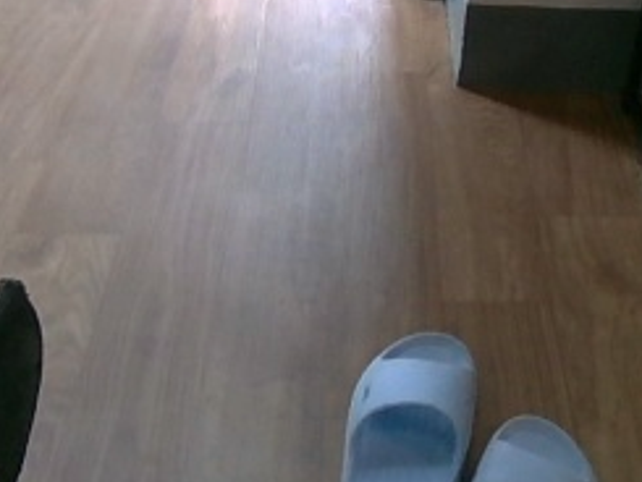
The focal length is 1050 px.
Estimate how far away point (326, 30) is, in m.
1.30
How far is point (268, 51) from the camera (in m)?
1.25
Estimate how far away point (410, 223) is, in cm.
96.1
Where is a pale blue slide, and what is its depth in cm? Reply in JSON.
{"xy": [417, 391], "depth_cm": 74.7}
